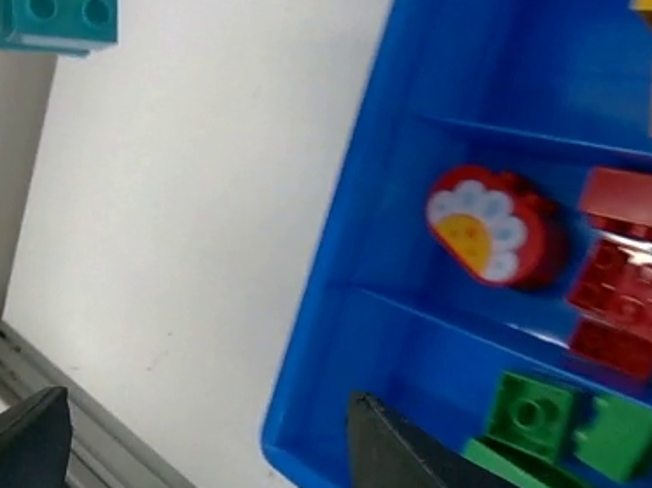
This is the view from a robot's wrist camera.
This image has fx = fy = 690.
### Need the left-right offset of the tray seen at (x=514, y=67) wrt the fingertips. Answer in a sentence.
Centering the tool tip on the tray calls for a sideways translation of 5.5 in to the right.

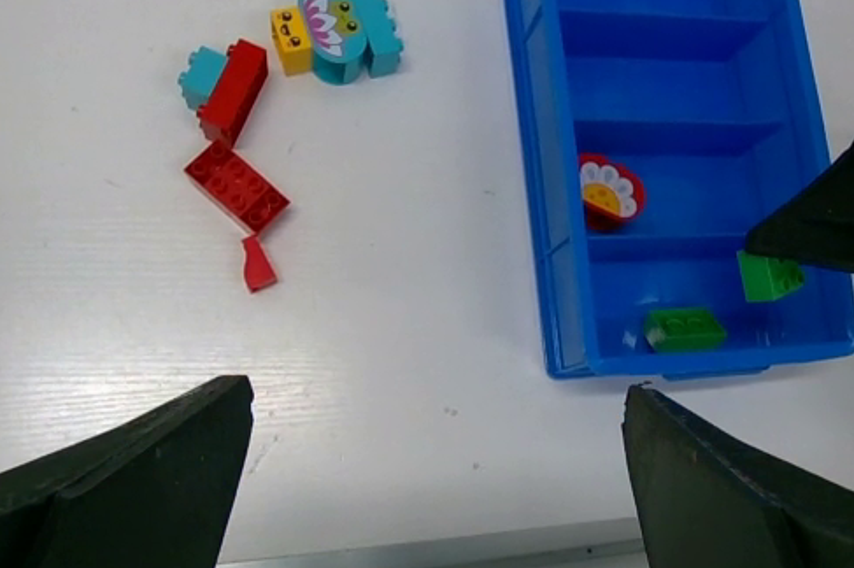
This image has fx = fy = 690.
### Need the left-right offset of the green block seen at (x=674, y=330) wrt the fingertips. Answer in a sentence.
Centering the tool tip on the green block seen at (x=674, y=330) calls for a sideways translation of 6.0 in to the right.

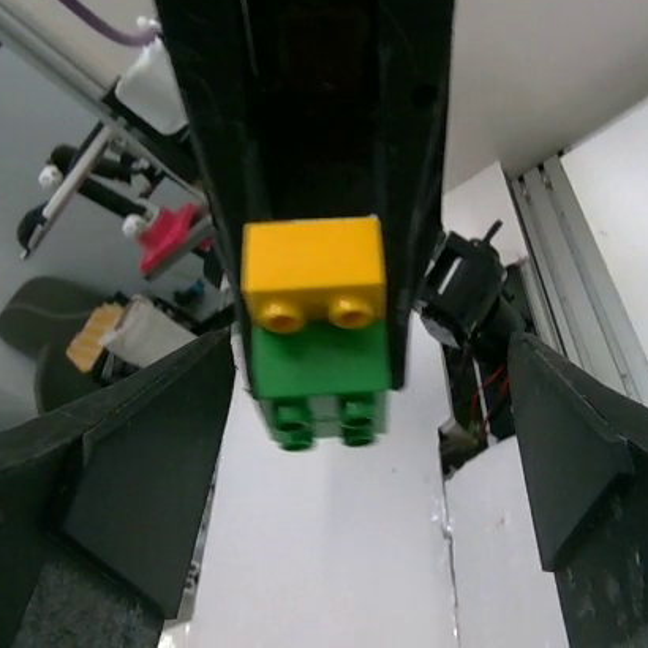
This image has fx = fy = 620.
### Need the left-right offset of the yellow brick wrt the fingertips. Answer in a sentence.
Centering the tool tip on the yellow brick calls for a sideways translation of 0.5 in to the left.

